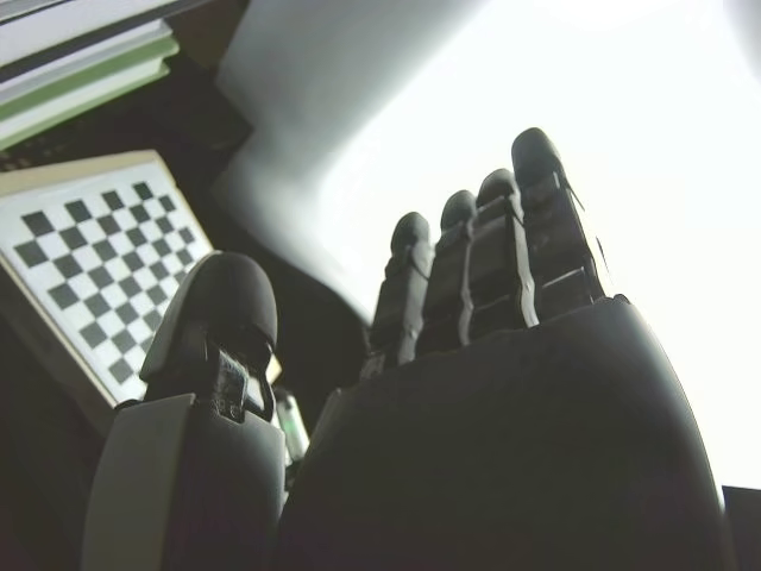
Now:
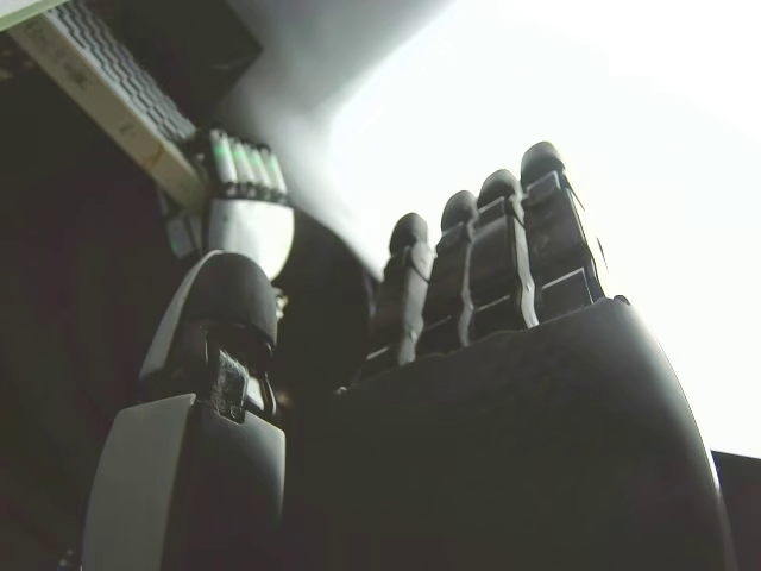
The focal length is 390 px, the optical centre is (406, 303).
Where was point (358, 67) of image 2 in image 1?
[339, 137]
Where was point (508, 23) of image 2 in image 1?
[465, 90]
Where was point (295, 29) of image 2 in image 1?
[281, 109]
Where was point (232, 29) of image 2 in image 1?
[226, 113]
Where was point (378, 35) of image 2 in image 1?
[354, 109]
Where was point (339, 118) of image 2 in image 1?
[326, 183]
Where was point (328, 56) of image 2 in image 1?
[312, 130]
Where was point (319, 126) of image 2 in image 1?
[308, 192]
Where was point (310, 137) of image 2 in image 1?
[302, 202]
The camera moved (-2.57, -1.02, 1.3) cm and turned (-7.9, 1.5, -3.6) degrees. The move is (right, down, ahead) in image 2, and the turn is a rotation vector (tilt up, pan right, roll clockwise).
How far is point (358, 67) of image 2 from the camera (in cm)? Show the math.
Same point in image 1: (339, 137)
Lens distortion: small
Without the rotation = (339, 137) rotated by (7.9, -1.5, 3.6) degrees = (336, 63)
Shift in x = 336 - 358 = -22 px
Pixels from centre = 336 - 406 = -70 px
Depth = (focal length * move right - pixels from centre * move ahead) / shift = (390 * (-2.57) - (-70) * 1.3) / (-22) = (-1002.3 - (-91)) / (-22) = -911.3 / (-22) = 41.4 cm
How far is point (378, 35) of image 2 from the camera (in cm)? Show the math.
Same point in image 1: (354, 109)
Lens distortion: small
Without the rotation = (354, 109) rotated by (7.9, -1.5, 3.6) degrees = (354, 32)
Shift in x = 354 - 378 = -24 px
Pixels from centre = 354 - 406 = -52 px
Depth = (focal length * move right - pixels from centre * move ahead) / shift = (390 * (-2.57) - (-52) * 1.3) / (-24) = (-1002.3 - (-67.6)) / (-24) = -934.7 / (-24) = 38.9 cm
